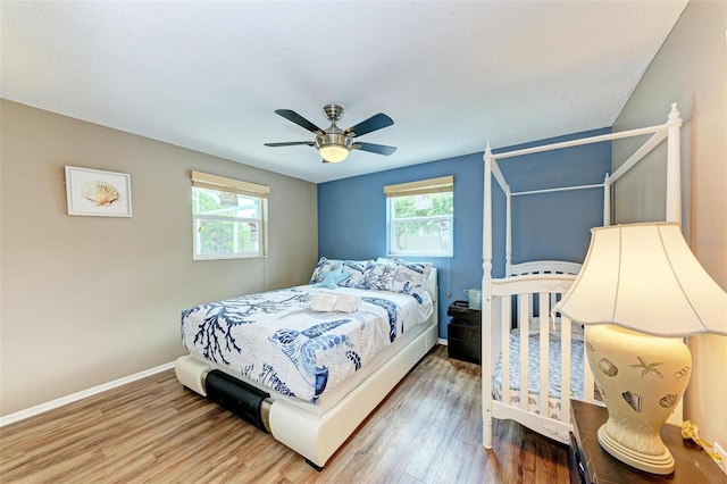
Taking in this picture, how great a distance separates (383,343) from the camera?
224cm

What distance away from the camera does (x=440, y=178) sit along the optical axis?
11.4 ft

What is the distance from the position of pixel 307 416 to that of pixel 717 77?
2492 millimetres

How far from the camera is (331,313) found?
89.8 inches

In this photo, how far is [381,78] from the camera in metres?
1.81

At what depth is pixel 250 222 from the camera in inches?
150

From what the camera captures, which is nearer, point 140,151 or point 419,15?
point 419,15

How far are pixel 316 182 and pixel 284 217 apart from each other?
2.98ft

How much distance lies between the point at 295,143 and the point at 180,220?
187 centimetres

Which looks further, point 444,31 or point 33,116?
point 33,116

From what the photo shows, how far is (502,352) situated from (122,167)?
361 cm

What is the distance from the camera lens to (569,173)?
2.79 metres

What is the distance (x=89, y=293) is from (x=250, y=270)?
159 centimetres

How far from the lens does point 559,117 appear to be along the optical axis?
2424mm

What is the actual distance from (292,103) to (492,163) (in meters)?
1.53

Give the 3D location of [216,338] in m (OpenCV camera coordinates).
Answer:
(-1.15, 0.75, 2.14)

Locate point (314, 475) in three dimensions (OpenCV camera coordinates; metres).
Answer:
(-0.28, 1.35, 1.58)

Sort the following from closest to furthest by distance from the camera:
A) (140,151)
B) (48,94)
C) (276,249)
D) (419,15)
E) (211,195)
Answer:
(419,15), (48,94), (140,151), (211,195), (276,249)

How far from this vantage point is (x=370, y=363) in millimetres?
2162

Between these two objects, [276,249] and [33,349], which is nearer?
[33,349]

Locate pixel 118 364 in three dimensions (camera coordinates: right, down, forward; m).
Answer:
(-2.34, 1.17, 2.62)

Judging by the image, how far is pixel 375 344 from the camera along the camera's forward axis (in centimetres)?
212

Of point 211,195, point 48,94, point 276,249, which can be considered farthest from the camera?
point 276,249
